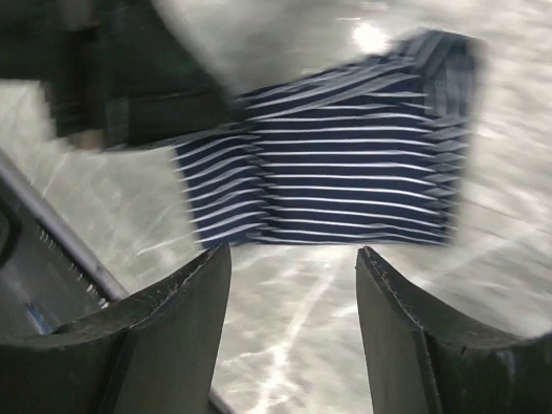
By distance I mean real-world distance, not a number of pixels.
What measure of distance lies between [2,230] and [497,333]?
39.6cm

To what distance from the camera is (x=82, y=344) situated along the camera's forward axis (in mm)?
64

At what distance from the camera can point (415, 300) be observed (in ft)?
0.300

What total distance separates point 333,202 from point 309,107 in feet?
0.185

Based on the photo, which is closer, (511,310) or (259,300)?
(511,310)

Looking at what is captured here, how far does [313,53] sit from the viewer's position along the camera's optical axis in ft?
0.774

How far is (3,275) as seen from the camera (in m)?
0.374

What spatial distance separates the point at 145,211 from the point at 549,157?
253mm

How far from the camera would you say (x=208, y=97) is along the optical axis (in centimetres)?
21.3

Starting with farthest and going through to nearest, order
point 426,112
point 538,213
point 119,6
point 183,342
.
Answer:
point 426,112 → point 538,213 → point 119,6 → point 183,342

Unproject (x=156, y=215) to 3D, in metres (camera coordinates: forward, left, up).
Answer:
(0.297, 0.084, -0.006)

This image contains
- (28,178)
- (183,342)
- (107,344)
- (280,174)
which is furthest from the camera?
(28,178)

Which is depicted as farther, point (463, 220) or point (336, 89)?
point (336, 89)

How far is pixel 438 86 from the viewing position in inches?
8.11

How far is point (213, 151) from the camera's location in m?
0.249

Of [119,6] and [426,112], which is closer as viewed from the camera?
[119,6]

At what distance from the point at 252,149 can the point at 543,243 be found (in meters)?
0.163

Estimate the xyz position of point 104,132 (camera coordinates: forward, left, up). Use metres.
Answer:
(0.176, 0.071, 0.031)

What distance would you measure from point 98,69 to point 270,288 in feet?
0.509

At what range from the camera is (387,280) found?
0.347 feet

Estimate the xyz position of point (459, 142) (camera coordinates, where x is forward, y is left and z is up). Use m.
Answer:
(0.203, -0.094, 0.033)

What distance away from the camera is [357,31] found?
0.733ft

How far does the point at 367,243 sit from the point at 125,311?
0.531 ft
